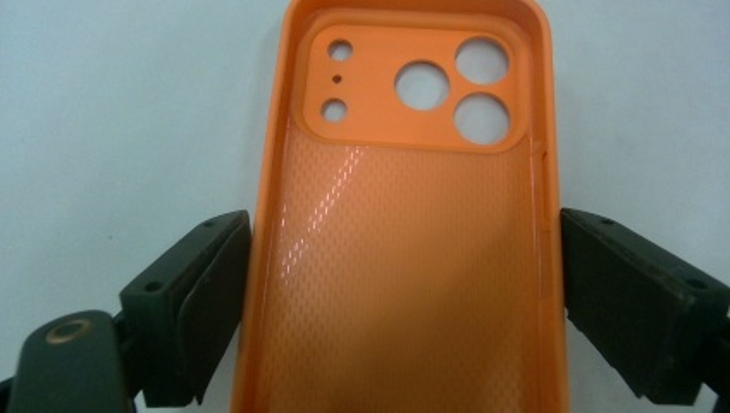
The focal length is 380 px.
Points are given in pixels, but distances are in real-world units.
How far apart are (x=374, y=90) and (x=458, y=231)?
0.044 meters

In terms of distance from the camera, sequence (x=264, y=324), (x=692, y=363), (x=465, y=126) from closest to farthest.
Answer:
1. (x=692, y=363)
2. (x=264, y=324)
3. (x=465, y=126)

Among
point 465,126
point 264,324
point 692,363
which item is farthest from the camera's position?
point 465,126

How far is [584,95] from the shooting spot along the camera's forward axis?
0.117 metres

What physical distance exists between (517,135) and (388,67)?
43 millimetres

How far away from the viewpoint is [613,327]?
72 mm

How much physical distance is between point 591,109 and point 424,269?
7.7 cm

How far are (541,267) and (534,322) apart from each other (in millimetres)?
13

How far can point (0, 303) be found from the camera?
10.0 cm

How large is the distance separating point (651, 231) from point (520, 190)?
4.6 cm

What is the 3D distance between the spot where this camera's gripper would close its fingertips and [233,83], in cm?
6.9

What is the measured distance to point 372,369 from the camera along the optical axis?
0.085m

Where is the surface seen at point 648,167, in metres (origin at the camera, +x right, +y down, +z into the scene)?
(0.085, -0.012, 0.111)

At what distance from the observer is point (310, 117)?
9.9cm

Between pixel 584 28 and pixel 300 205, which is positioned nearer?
pixel 300 205

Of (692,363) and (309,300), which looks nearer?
(692,363)

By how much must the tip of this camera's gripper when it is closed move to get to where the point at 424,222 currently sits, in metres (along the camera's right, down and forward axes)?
(0.005, -0.003, -0.021)

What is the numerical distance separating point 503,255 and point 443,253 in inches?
0.58

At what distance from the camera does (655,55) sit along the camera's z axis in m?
0.121

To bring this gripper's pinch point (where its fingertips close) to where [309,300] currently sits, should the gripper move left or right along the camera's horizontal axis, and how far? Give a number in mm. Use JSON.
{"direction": "left", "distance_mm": 23}

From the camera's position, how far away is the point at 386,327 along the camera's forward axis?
8.7 centimetres

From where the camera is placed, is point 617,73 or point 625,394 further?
point 617,73

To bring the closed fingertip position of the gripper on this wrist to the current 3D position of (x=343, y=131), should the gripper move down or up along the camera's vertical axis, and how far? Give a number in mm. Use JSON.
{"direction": "up", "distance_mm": 27}

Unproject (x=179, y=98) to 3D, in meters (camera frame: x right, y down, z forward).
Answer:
(-0.058, -0.034, 0.116)

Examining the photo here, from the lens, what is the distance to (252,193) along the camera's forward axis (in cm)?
10.6

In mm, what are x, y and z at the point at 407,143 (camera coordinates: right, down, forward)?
(11, -16, 97)

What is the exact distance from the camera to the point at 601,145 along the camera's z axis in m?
0.113
